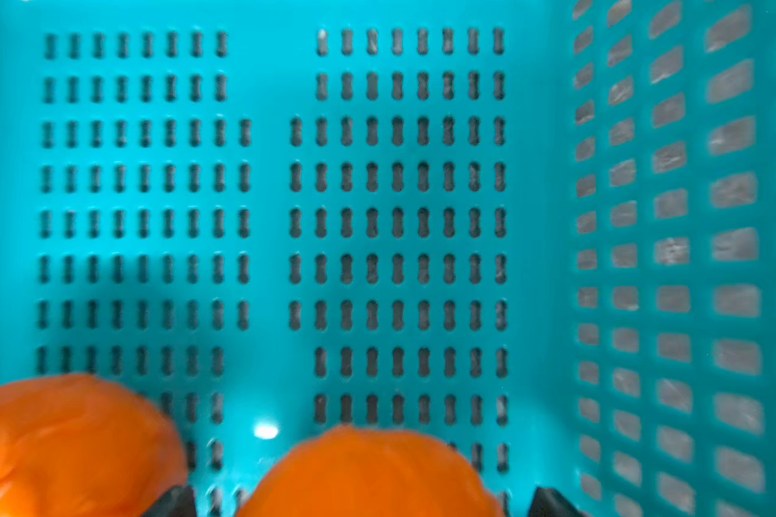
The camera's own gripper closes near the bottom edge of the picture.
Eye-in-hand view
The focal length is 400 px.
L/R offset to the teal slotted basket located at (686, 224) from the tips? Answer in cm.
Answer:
right by 8.0
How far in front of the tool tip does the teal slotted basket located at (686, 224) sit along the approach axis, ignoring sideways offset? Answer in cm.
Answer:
3.5
